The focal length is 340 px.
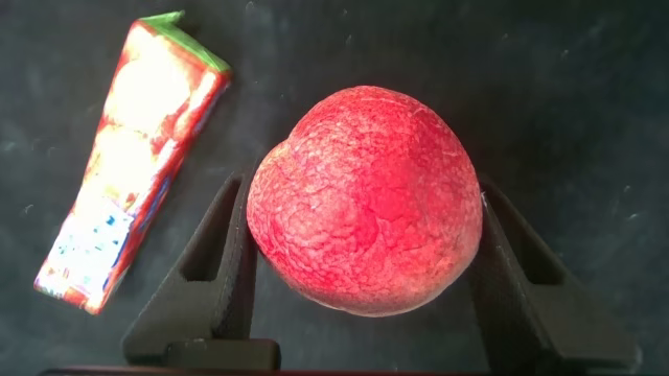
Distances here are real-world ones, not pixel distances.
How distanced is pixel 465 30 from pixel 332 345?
15.9 cm

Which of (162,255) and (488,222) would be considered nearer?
(488,222)

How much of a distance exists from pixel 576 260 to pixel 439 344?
0.256 ft

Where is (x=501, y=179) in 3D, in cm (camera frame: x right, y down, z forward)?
(6.9, -0.5, 13.8)

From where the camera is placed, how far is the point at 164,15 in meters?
0.112

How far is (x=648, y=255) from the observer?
152mm

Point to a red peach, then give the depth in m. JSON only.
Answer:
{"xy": [363, 198], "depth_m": 0.079}

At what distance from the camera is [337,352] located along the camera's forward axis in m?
0.184

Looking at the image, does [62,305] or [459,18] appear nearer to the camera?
[459,18]

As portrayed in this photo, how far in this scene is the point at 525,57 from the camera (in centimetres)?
11.9

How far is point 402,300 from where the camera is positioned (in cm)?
8.5

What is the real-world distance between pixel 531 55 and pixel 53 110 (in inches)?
7.07

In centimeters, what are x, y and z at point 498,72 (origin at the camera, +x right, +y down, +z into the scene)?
(6.0, -4.3, 12.1)

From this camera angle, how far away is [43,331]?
0.182m

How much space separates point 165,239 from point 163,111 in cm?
6.8

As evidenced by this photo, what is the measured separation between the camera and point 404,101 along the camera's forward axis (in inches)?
3.61

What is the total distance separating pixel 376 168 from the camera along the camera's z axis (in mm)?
80

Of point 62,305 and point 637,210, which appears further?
point 62,305
